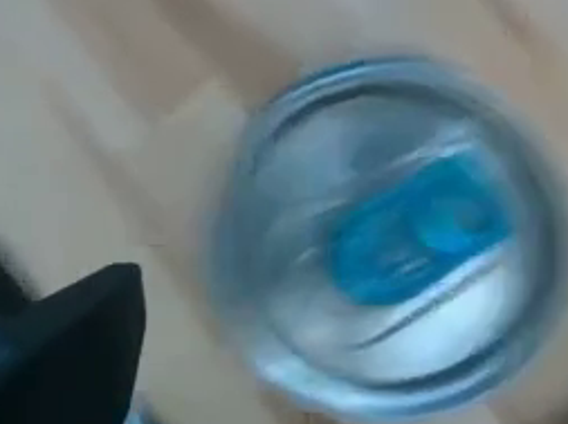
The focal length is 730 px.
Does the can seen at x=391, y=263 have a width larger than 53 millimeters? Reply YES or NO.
YES
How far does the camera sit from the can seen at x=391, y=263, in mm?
245 millimeters
